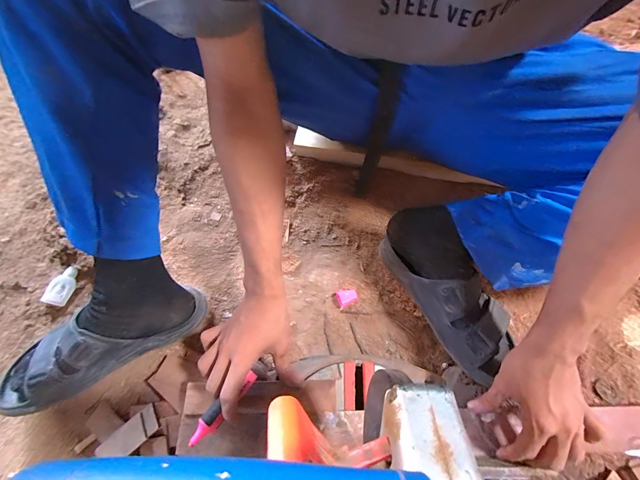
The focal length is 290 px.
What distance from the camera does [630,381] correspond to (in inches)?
17.68

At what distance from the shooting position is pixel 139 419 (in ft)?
1.33

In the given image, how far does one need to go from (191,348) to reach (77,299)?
8.76 inches

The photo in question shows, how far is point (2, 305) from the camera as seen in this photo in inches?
19.60

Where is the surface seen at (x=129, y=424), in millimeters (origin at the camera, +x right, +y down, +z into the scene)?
(-262, 255, 404)

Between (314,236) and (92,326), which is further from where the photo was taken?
(314,236)

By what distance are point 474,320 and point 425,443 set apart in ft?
1.03

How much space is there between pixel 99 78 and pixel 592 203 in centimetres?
52.4

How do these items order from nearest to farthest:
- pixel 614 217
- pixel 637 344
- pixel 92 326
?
pixel 614 217
pixel 92 326
pixel 637 344

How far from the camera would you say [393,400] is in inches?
6.55

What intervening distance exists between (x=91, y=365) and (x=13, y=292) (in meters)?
0.26

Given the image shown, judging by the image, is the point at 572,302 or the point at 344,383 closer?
the point at 572,302

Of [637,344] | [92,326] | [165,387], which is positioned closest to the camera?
[92,326]

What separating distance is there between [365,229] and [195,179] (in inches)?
14.09

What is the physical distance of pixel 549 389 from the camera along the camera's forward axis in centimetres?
32.4

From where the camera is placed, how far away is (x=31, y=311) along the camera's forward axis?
490mm

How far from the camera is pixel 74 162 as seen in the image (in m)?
0.33

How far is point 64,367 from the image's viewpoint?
39.0 cm

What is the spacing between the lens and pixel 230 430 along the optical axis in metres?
0.38

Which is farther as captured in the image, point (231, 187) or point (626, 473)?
point (626, 473)

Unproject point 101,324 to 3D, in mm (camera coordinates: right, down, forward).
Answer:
(-284, 109, 380)

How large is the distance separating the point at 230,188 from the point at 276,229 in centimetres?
7.3

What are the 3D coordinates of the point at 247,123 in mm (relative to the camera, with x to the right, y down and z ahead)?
(-80, -127, 321)
